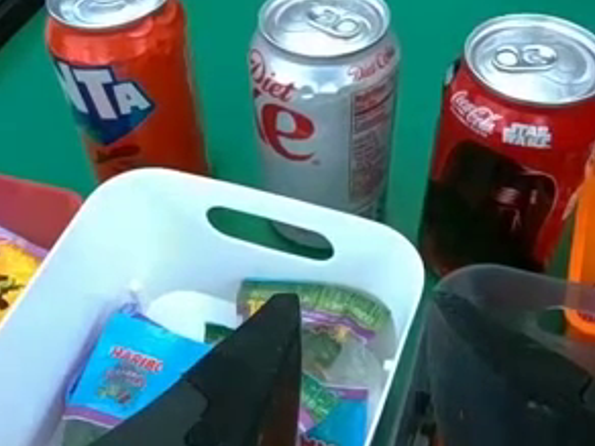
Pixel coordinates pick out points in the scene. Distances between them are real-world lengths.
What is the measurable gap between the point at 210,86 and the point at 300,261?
197 millimetres

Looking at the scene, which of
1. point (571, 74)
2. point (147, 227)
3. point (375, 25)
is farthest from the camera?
point (147, 227)

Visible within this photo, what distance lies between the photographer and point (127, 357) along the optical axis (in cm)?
26.5

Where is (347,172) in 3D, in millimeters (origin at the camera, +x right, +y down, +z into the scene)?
(22, -23, 296)

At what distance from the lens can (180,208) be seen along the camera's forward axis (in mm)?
283

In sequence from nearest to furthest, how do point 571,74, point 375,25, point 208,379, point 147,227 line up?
point 208,379
point 571,74
point 375,25
point 147,227

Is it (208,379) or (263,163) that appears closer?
(208,379)

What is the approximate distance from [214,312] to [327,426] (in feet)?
0.256

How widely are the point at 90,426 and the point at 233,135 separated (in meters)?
0.209

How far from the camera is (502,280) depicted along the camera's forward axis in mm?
240

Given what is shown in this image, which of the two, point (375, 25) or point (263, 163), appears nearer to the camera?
point (375, 25)

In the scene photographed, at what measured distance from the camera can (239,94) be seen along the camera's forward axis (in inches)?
16.94

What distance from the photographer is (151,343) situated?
0.269 metres

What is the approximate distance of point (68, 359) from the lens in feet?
0.883

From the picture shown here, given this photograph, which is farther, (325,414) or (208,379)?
(325,414)

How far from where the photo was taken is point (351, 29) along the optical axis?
10.44 inches

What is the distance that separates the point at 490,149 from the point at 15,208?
0.216 meters

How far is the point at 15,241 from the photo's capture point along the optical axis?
32.2 centimetres

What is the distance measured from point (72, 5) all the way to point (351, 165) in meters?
0.142

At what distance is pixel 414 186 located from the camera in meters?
0.376

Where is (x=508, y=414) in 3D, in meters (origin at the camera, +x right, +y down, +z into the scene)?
(0.023, 0.021, 0.074)

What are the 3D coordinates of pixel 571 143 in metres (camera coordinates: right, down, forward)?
(0.101, -0.029, 0.243)

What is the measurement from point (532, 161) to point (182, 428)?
0.214m
